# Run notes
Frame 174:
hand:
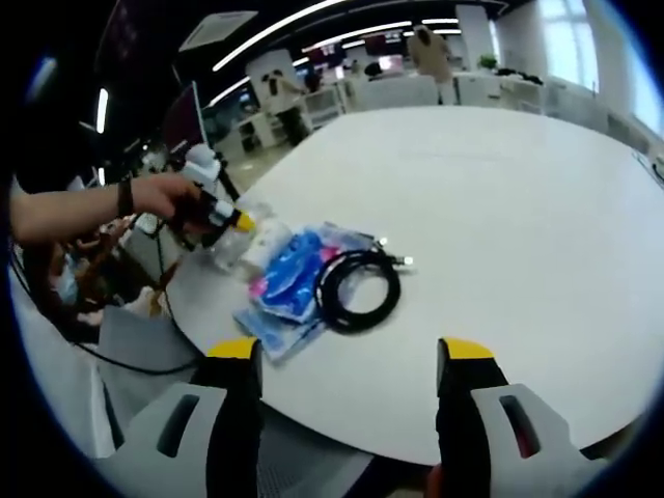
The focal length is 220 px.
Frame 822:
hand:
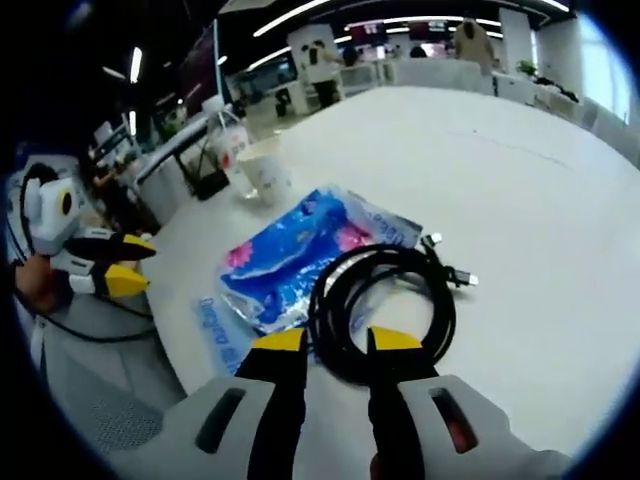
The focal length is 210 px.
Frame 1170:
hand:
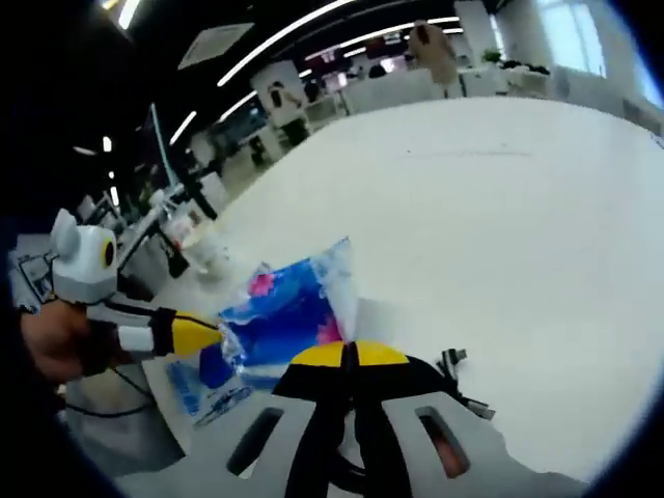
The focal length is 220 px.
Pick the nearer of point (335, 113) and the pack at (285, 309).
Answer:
The pack at (285, 309)
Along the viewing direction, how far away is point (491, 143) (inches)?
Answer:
Approx. 12.4 in
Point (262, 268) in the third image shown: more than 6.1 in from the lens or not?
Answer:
Yes
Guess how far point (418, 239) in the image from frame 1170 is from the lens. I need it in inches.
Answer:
Approx. 8.9 in
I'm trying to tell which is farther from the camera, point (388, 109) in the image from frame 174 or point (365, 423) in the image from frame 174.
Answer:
Point (388, 109) in the image from frame 174
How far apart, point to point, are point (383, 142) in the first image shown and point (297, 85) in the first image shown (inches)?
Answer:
Approx. 113.8 in
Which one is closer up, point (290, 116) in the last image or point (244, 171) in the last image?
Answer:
Point (290, 116) in the last image
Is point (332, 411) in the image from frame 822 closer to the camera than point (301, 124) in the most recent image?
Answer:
Yes
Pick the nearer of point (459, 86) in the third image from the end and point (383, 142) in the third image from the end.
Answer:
Point (383, 142) in the third image from the end
